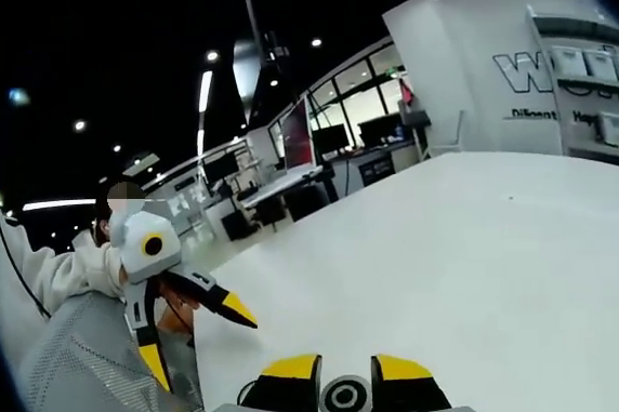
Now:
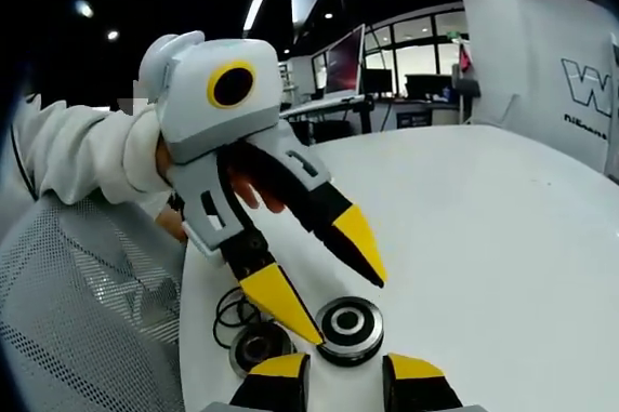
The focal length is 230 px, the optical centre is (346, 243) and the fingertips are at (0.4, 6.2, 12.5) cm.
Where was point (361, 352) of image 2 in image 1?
out of view
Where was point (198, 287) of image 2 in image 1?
[215, 374]
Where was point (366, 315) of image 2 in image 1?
[359, 390]
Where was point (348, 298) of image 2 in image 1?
[342, 378]
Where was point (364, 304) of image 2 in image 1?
[355, 380]
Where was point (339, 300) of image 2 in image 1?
[335, 381]
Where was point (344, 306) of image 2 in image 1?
[341, 385]
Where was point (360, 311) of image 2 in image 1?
[354, 388]
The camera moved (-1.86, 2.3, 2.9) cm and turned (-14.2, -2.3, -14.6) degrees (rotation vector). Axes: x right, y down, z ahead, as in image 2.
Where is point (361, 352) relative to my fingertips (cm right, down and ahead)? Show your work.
Same point in image 1: out of view, so can't triangulate
Depth by eye ≈ 11.7 cm
Right of the camera ≈ 0.8 cm
Down from the camera ≈ 6.0 cm
Offset = (right, down, depth) − fingertips = (0.8, 6.0, 11.7) − (0.4, 6.2, 12.5) = (0.4, -0.2, -0.8) cm
Would closing now pinch that exact spot? yes
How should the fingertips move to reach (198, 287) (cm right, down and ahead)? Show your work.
Same point in image 1: (215, 374)
Lens distortion: too large to triangulate
Depth by eye ≈ 18.8 cm
Right of the camera ≈ -14.5 cm
Down from the camera ≈ 4.3 cm
Offset = (right, down, depth) − fingertips = (-14.5, 4.3, 18.8) − (0.4, 6.2, 12.5) = (-14.9, -1.9, 6.3) cm
Would closing now pinch that exact spot? no
